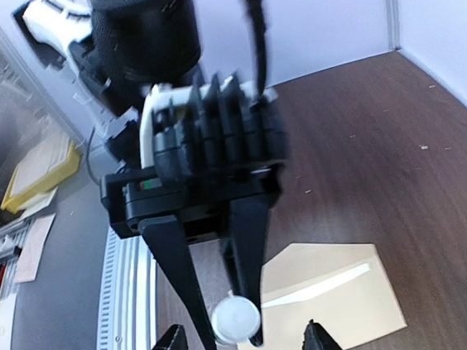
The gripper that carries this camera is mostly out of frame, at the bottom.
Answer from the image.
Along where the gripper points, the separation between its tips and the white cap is 1.4 cm.
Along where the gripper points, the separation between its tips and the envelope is 20.8 cm.
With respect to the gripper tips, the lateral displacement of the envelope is 12.5 cm to the right.
